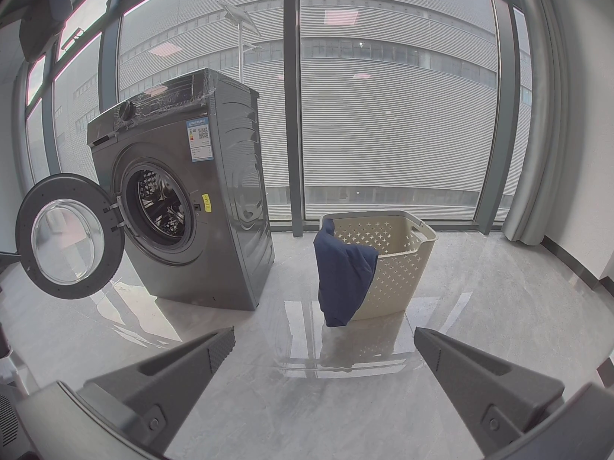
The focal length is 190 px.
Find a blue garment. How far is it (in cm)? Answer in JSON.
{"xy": [343, 270], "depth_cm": 50.2}
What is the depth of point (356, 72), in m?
0.937
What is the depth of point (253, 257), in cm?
72.2
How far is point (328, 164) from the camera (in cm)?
122.4
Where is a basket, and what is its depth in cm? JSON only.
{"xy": [397, 260], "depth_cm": 56.1}
